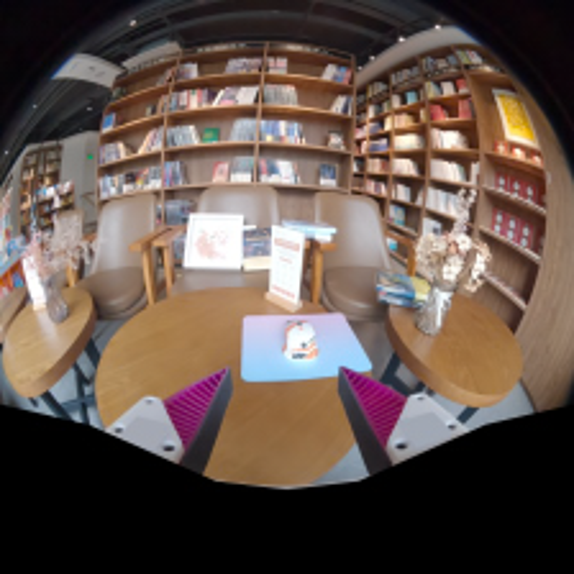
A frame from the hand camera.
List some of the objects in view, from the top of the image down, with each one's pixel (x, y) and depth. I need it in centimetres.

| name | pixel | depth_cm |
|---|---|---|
| stacked book | [242, 129] | 153.9 |
| stacked book | [290, 131] | 159.0 |
| stacked book | [270, 170] | 174.9 |
| brown leather chair | [260, 206] | 111.3 |
| stacked book | [319, 231] | 86.4 |
| white framed picture | [213, 242] | 104.4 |
| white sign with wooden base | [288, 247] | 54.7 |
| brown leather chair | [116, 283] | 83.9 |
| stacked book | [403, 290] | 65.0 |
| glass vase | [431, 316] | 50.0 |
| pink blue mouse pad | [262, 360] | 42.4 |
| round wooden side table | [285, 434] | 28.5 |

